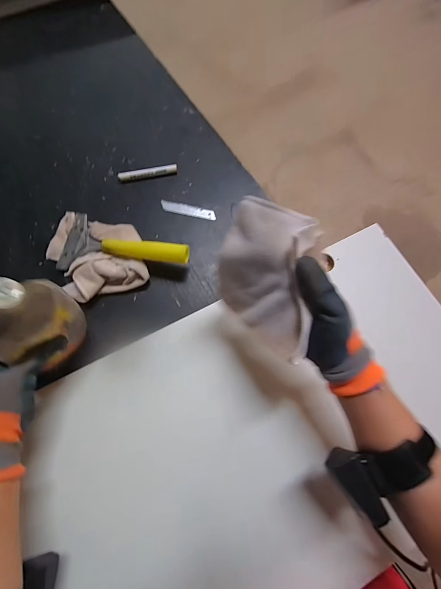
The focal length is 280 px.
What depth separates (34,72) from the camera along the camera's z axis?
63.1 cm

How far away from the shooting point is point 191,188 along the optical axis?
1.744ft

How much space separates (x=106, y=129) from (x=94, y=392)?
1.681 ft

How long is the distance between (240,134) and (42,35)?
1139 mm

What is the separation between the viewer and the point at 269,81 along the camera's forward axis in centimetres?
157.1

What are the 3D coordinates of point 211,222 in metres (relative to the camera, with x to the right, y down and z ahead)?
(-0.016, -0.132, 0.512)

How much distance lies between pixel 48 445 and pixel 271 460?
295mm

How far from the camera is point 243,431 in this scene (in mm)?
394

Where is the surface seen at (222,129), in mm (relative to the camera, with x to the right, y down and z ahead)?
(14, -961, 1622)

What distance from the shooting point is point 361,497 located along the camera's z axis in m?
0.28

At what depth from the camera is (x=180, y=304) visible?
1.520ft

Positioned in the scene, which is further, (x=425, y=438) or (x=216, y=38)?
(x=216, y=38)

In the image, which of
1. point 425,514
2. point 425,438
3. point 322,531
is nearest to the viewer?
point 425,514

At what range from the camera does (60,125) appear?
1.896 feet

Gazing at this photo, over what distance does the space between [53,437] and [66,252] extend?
277 millimetres

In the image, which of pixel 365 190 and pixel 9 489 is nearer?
pixel 9 489

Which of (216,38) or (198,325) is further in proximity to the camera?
(216,38)

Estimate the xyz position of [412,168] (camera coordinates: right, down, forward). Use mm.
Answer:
(999, -655, 1456)

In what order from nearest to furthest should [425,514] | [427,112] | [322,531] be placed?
[425,514] → [322,531] → [427,112]

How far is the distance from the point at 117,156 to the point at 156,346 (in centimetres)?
39.1

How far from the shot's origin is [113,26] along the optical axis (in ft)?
2.22

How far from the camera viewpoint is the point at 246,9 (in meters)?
1.33

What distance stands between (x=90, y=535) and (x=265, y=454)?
0.785 feet
